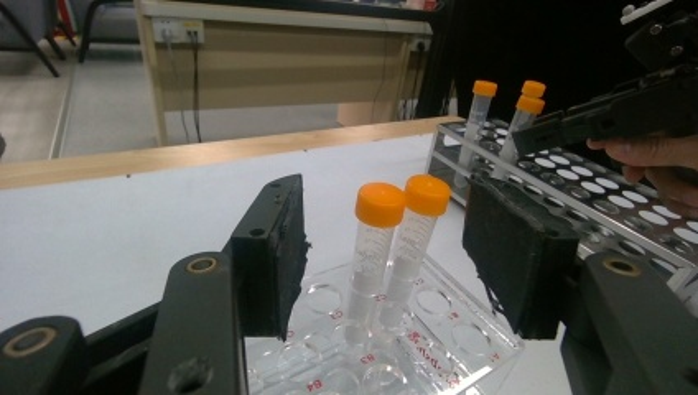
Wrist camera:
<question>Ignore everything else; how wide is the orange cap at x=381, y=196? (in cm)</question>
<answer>2.0 centimeters.</answer>
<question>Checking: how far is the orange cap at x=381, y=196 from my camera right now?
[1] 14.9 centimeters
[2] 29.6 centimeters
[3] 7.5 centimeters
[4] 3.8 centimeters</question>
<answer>1</answer>
